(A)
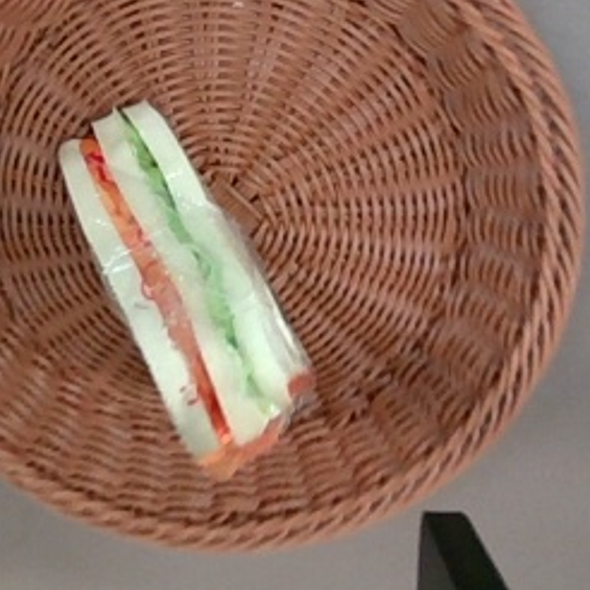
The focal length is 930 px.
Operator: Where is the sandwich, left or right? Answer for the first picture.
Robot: Left
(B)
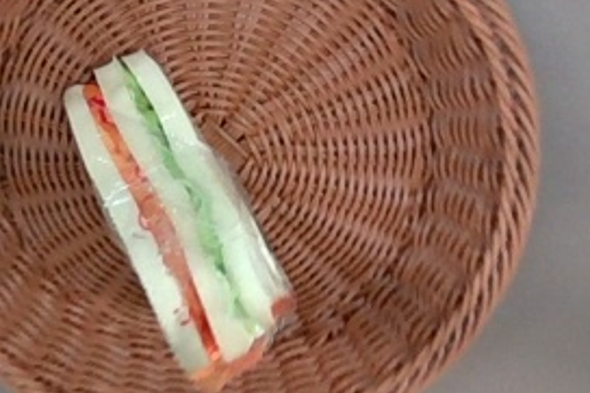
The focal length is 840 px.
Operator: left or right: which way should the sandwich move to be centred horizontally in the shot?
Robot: Right
